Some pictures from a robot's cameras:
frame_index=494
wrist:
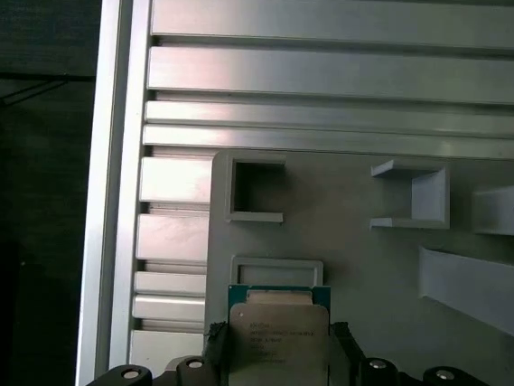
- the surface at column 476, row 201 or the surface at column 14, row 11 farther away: The surface at column 14, row 11.
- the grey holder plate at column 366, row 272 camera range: 23.7 cm.
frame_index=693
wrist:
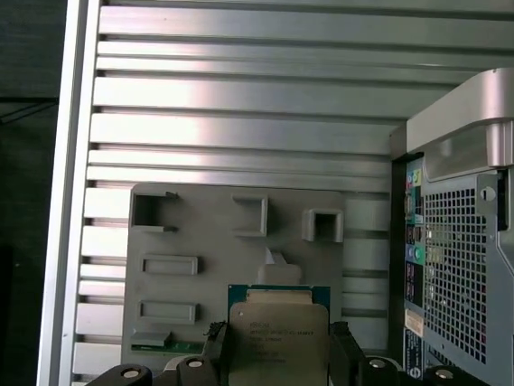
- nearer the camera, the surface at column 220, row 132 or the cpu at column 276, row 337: The cpu at column 276, row 337.
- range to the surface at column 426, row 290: 29.8 cm.
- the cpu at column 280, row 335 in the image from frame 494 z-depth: 15.1 cm.
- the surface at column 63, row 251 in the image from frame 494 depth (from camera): 108.2 cm.
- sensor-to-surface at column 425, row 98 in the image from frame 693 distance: 37.6 cm.
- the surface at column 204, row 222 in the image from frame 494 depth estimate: 24.8 cm.
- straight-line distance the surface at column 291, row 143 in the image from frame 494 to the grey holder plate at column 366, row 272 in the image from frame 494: 10.1 cm.
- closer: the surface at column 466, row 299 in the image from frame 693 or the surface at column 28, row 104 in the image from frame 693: The surface at column 466, row 299 in the image from frame 693.
